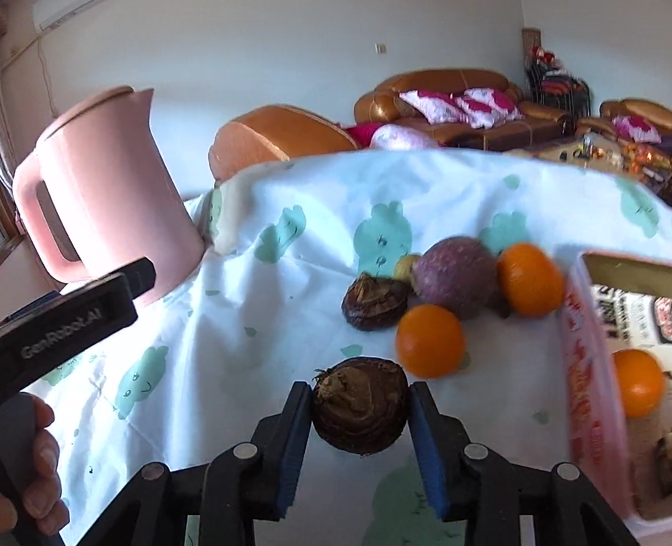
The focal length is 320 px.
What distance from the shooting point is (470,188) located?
21.5cm

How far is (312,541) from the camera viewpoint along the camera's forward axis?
96 mm

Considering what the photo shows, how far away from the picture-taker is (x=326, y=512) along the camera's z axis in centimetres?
10.7

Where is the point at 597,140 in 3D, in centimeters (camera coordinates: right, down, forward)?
(171.1, -97.0, 144.4)

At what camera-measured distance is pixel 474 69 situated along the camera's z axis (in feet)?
8.219

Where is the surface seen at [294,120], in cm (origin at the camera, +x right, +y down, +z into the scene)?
(-16.6, -59.2, 112.0)

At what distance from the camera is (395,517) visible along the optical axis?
3.90 inches

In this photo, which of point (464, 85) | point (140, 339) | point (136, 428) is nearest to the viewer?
point (136, 428)

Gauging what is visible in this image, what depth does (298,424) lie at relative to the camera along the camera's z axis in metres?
0.088

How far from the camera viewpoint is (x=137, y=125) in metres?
0.239

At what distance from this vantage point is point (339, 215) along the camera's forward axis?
0.842ft

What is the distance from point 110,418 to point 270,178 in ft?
0.838

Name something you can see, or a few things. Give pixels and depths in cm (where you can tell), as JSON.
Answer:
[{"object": "small yellow fruit", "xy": [403, 266], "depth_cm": 20.7}, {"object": "brown water chestnut", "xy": [359, 414]}]

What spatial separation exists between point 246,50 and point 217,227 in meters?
2.182

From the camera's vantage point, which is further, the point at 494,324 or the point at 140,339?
the point at 140,339

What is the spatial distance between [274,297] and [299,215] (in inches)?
3.39

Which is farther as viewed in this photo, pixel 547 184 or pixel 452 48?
pixel 452 48

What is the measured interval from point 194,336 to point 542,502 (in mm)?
214
